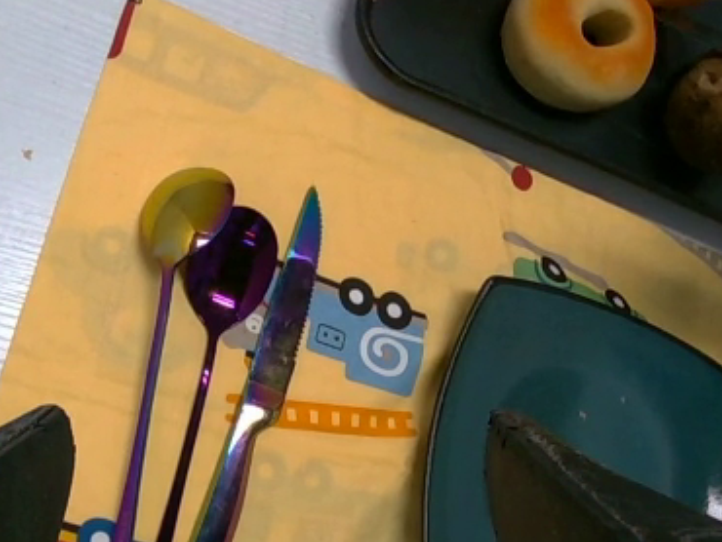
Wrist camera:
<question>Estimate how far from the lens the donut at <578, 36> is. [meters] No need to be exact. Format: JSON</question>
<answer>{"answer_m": 0.44}</answer>
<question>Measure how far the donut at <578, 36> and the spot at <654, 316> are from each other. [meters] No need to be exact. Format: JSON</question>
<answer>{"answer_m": 0.16}</answer>
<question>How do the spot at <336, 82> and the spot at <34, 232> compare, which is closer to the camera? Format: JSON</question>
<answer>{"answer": "spot at <34, 232>"}</answer>
